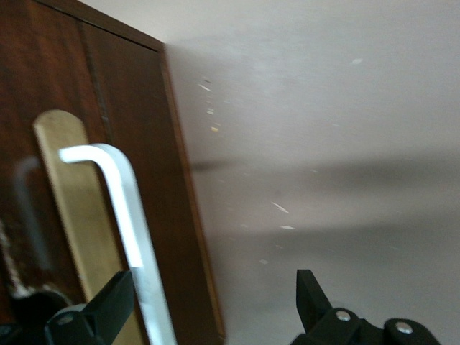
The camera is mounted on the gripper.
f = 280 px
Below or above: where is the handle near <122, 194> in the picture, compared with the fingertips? above
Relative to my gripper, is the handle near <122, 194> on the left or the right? left
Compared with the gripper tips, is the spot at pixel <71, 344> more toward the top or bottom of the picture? bottom
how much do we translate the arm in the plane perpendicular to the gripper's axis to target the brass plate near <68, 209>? left 0.07 m, then up 0.05 m
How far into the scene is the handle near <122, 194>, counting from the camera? 0.14 m
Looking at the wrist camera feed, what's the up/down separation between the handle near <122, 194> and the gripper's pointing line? up 0.05 m
